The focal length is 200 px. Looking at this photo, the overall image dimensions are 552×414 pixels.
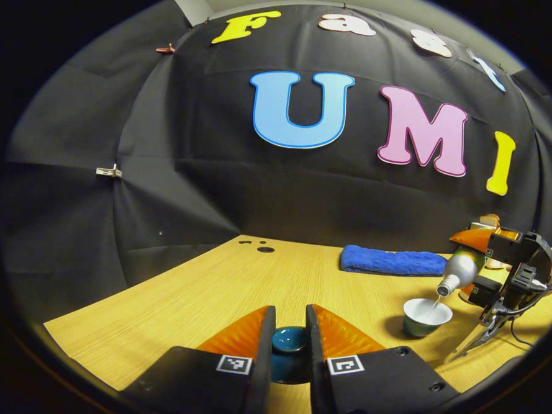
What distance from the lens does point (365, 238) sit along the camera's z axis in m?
0.66

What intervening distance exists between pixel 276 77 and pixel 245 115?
191mm

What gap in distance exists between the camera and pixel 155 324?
187 mm

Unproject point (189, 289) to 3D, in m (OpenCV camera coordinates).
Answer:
(-0.159, 0.163, 0.309)

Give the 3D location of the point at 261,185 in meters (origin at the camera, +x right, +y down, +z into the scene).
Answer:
(-0.052, -0.083, 0.690)

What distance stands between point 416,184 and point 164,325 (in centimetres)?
78.4

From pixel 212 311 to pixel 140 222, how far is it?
49.4 centimetres

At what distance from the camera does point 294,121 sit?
592 mm

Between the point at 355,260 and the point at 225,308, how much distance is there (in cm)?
38.2

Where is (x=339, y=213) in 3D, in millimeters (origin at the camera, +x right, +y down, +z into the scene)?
(216, 23, 660)

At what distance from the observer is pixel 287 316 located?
266mm

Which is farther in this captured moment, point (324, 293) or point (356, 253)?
point (356, 253)

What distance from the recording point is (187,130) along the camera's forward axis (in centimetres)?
63.2

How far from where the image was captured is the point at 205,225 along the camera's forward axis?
2.429 ft

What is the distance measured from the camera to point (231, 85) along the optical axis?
583 millimetres

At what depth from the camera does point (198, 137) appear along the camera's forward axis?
643 mm

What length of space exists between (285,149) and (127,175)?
0.54m

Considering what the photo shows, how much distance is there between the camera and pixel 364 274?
471 mm

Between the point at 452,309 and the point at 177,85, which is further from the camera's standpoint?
the point at 177,85

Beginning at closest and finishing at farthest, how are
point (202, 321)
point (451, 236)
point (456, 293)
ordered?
point (202, 321) → point (456, 293) → point (451, 236)

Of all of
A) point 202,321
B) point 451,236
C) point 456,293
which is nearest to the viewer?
point 202,321

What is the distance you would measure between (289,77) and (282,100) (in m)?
0.11

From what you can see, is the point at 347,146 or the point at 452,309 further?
the point at 347,146
